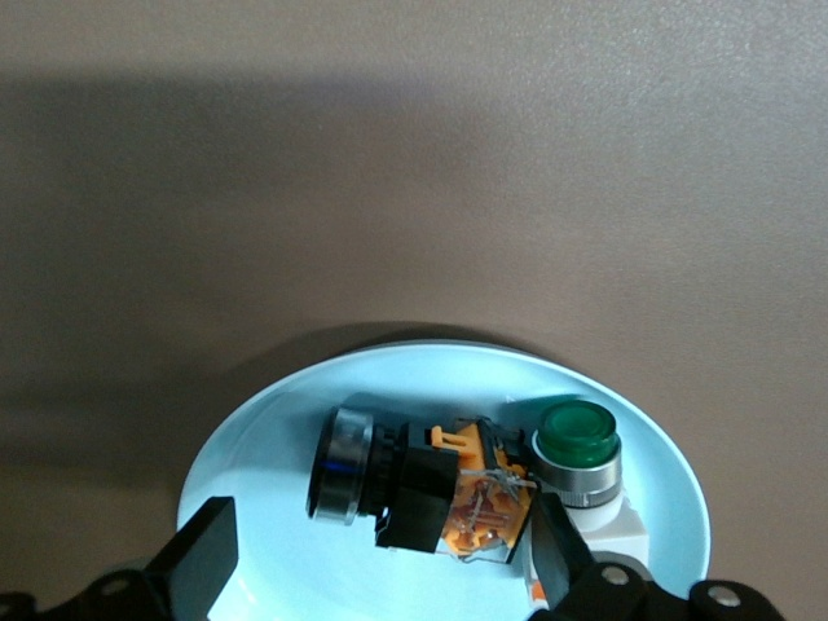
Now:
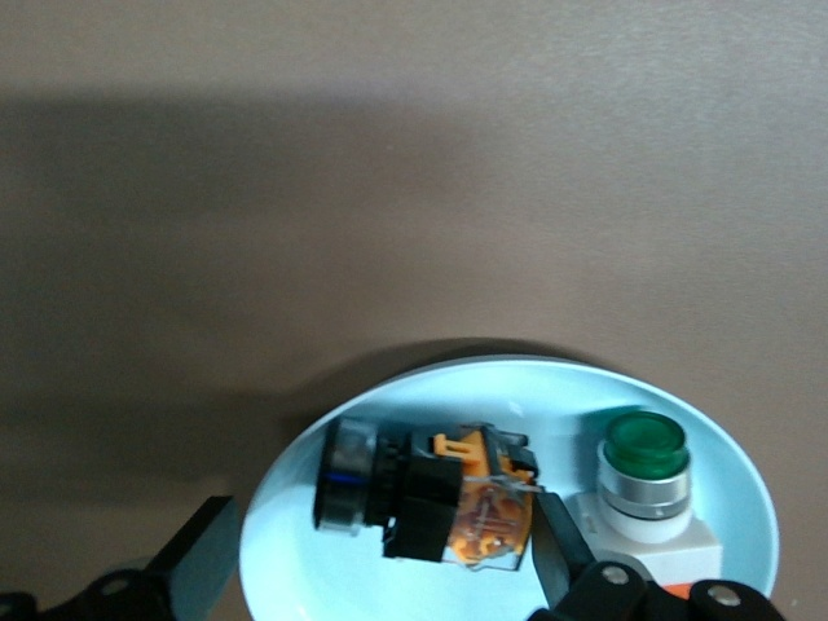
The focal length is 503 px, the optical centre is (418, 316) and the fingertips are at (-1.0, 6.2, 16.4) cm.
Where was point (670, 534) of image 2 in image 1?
[601, 523]
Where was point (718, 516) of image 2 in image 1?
[646, 504]
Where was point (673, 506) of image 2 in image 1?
[602, 494]
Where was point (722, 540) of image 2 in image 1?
[651, 528]
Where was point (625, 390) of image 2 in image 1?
[560, 379]
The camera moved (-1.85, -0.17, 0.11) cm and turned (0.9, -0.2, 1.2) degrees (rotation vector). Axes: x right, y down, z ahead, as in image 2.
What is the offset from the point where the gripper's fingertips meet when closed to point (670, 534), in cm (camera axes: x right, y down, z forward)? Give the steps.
Match in image 1: (601, 523)
Lens distortion: small
With the camera's turn undone = (601, 523) rotated by (-0.9, 0.2, -1.2) degrees = (609, 529)
Disparity in x = 609 - 670 = -61 px
Pixels from centre = 609 - 418 = 191 px
Depth = (focal length * move right - pixels from centre * move ahead) / disparity = (503 * (-1.85) - 191 * 0.11) / (-61) = (-930.55 - 21.01) / (-61) = -951.56 / (-61) = 15.6 cm
Right of the camera ~ 7.9 cm
Down from the camera ~ 6.9 cm
Offset = (right, down, depth) - fingertips = (7.9, 6.9, 15.6) - (-1.0, 6.2, 16.4) = (8.9, 0.7, -0.8) cm
Is that point where the fingertips would close? no
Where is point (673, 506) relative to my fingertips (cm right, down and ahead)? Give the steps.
Match in image 1: (602, 494)
Lens distortion: small
With the camera's turn undone = (602, 494) rotated by (-0.9, 0.2, -1.2) degrees = (609, 499)
Disparity in x = 609 - 673 = -64 px
Pixels from centre = 609 - 418 = 191 px
Depth = (focal length * move right - pixels from centre * move ahead) / disparity = (503 * (-1.85) - 191 * 0.11) / (-64) = (-930.55 - 21.01) / (-64) = -951.56 / (-64) = 14.9 cm
Right of the camera = (x - centre x) * depth / focal length = (673 - 418) * 14.9 / 503 = 7.6 cm
Down from the camera = (y - centre y) * depth / focal length = (506 - 316) * 14.9 / 503 = 5.6 cm
Offset = (right, down, depth) - fingertips = (7.6, 5.6, 14.9) - (-1.0, 6.2, 16.4) = (8.6, -0.6, -1.5) cm
Is that point where the fingertips would close? no
